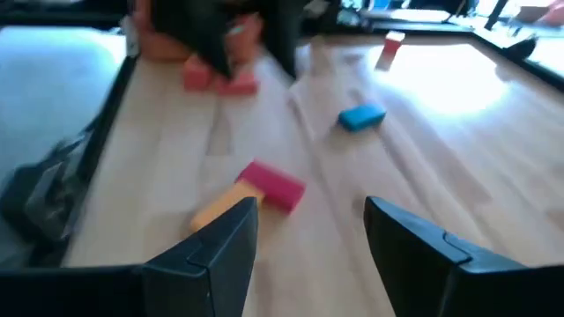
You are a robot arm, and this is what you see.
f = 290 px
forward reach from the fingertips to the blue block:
10.7in.
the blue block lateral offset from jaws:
3.5in to the right.
